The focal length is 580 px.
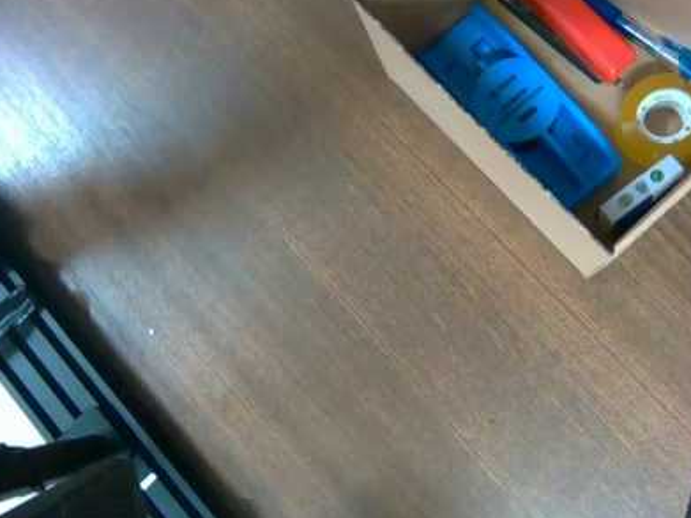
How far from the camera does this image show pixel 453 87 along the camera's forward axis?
1.190 feet

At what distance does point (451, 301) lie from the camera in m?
0.37

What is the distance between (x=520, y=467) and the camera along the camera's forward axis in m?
0.34

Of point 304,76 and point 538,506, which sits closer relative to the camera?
point 538,506

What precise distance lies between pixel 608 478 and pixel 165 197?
0.36 metres

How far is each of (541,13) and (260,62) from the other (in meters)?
0.20

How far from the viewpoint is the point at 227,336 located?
409 mm

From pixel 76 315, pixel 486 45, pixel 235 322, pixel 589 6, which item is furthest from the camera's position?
pixel 76 315

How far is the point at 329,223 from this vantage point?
1.309ft

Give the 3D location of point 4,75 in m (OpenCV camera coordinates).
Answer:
(-0.267, -0.145, 0.493)

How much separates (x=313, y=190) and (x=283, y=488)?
0.20 metres

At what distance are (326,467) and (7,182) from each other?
0.33 m

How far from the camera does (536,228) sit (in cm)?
35.8

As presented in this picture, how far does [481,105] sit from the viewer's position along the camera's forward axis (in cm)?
34.8

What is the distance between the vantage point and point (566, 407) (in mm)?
338

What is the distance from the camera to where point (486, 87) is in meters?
0.35

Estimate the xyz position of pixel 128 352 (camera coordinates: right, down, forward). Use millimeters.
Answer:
(-153, 67, 428)

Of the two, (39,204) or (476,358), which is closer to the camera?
(476,358)

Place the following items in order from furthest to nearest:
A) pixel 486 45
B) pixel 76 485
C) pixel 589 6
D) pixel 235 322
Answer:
pixel 235 322 > pixel 486 45 > pixel 589 6 > pixel 76 485

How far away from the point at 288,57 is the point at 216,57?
0.186 feet

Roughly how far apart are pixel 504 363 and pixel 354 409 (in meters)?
0.10

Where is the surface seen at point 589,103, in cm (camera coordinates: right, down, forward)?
(15.9, -10.2, 35.9)

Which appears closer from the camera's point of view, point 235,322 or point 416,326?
point 416,326
